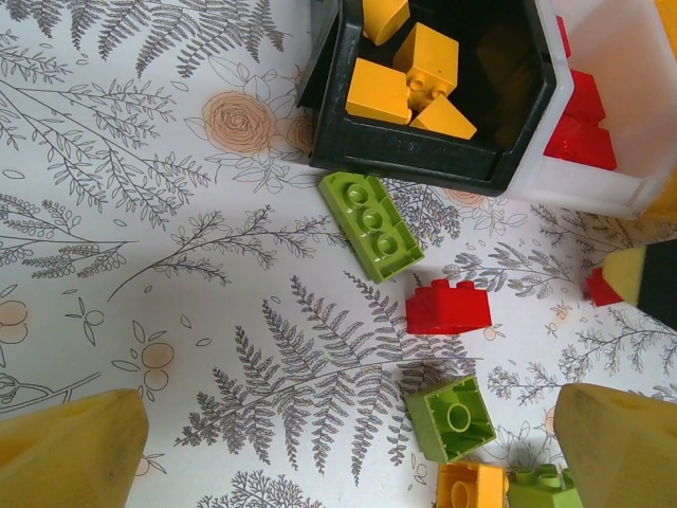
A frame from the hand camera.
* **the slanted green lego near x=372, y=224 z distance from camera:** 229 mm
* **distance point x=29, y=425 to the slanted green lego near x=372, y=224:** 178 mm
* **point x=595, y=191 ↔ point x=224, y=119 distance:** 233 mm
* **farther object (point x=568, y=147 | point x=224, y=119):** point x=568, y=147
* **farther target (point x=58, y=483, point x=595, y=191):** point x=595, y=191
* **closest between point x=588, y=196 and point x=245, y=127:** point x=245, y=127
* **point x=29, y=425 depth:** 74 mm
